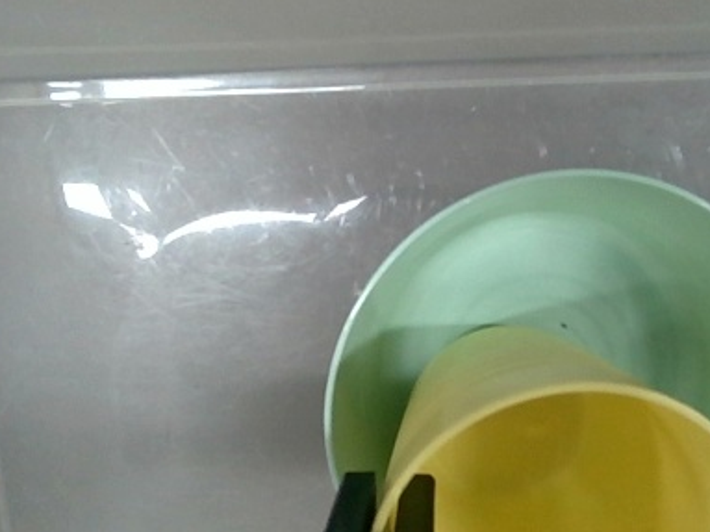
**What's the depth to point <152, 514>?**
Approximately 22.7 centimetres.

**What's the depth to the bowl located at <573, 256>?**
Approximately 20.8 centimetres.

**What's the depth to point <657, 65>?**
Approximately 19.9 centimetres.

**What's the depth to point <299, 65>?**
Approximately 20.3 centimetres.

